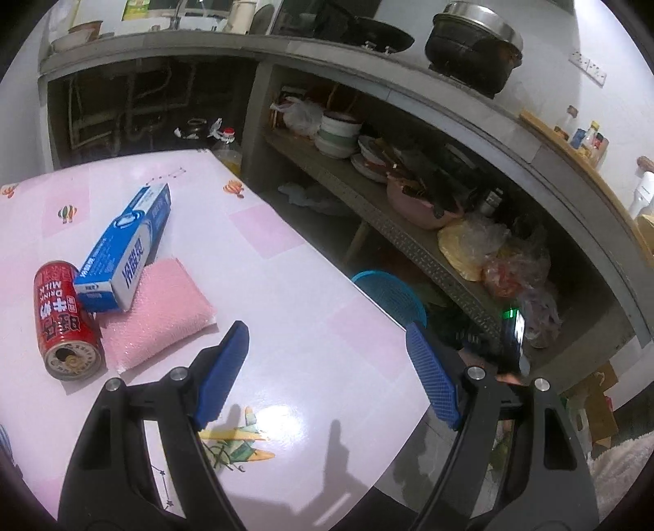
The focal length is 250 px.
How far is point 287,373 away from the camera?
0.682ft

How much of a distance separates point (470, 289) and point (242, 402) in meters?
0.606

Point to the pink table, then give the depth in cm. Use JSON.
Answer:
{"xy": [318, 286], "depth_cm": 29.4}

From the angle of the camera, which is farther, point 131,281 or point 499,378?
point 499,378

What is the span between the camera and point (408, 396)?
22.2 centimetres

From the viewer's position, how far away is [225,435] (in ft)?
0.490

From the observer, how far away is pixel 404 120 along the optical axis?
96.7 centimetres

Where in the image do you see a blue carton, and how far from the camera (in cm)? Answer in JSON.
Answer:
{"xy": [126, 250], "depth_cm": 16.4}

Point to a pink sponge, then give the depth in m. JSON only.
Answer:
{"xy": [155, 311], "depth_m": 0.174}

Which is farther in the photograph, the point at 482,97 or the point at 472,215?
the point at 472,215

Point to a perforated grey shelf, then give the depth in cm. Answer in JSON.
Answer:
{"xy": [409, 241], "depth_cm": 66.9}

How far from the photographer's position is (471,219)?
0.640m

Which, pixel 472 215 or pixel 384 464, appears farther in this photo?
pixel 472 215

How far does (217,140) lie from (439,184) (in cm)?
90.7

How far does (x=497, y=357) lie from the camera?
1.055 ft

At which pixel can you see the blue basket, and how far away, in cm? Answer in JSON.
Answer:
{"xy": [387, 288], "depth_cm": 77.0}

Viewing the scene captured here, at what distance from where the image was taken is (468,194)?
0.838 m

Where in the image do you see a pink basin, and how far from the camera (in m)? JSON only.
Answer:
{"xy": [415, 204], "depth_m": 0.662}

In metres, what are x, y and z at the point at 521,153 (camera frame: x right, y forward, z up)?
(0.354, 0.328, 0.195)

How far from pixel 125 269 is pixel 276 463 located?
0.198m

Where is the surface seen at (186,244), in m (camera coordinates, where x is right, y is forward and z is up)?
(-0.173, 0.270, 0.019)

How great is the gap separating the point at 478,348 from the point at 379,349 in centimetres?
22.5

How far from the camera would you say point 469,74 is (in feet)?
1.545
